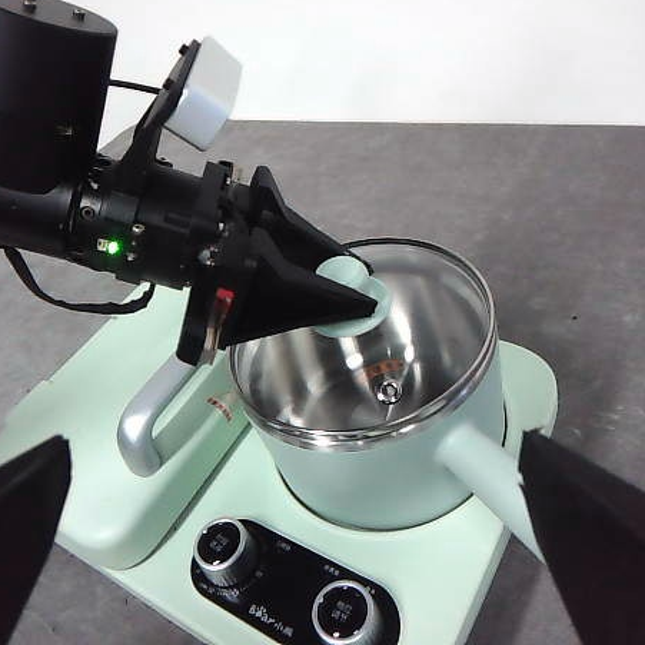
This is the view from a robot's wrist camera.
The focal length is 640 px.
### Would you say the lid at pixel [398, 331] is left or right of the gripper? Tell me briefly.
Should be right.

### After going 20 centimetres forward, am I still short of the lid at pixel [398, 331]?
yes

